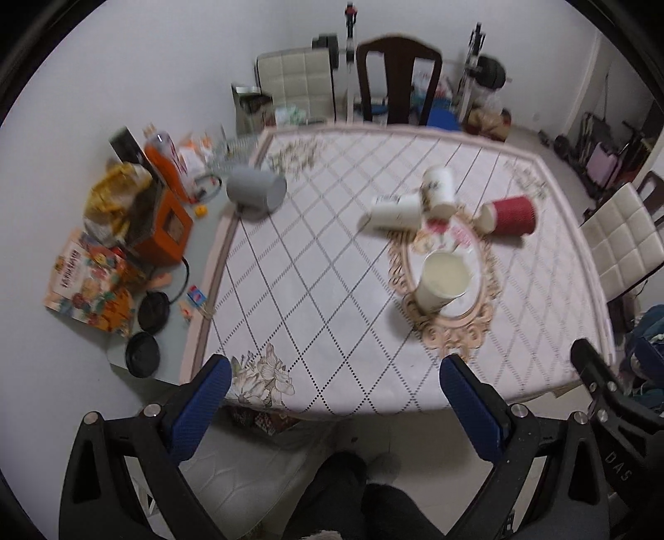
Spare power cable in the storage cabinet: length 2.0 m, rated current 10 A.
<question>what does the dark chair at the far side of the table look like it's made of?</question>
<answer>Dark wood</answer>
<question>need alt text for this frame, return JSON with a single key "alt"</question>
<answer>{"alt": "Wide-angle view from above a table with a diamond-patterned cloth, several cups on it, and two gripper fingers at the bottom edge"}</answer>
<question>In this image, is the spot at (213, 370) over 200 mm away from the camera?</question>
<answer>no</answer>
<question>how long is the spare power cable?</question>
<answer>2.0 m</answer>
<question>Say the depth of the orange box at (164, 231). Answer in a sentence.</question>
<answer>The camera's distance to the orange box at (164, 231) comes out to 411 mm.</answer>
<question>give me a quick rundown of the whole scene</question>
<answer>A fisheye view looks over a table covered with a light, diamond-patterned cloth, with several cups standing or lying on it. Assorted clutter is piled along the left side, and chairs and weightlifting gear sit behind the table. Two dark gripper fingers with blue pads reach in from the bottom, and someone's legs show below the table edge.</answer>
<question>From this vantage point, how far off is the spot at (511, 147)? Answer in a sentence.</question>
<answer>Measured from the camera, the spot at (511, 147) is 601 mm away.</answer>
